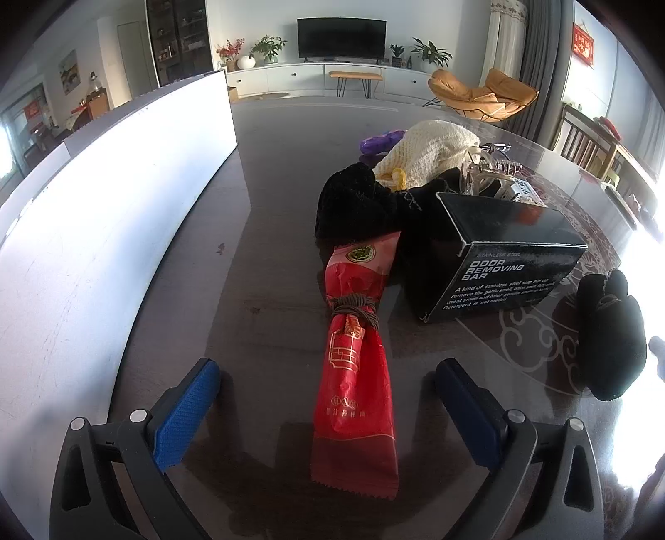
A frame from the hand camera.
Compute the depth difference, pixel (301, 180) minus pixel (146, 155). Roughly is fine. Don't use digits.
eight centimetres
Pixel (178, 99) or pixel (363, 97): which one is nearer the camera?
pixel (178, 99)
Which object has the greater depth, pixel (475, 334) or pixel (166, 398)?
pixel (475, 334)
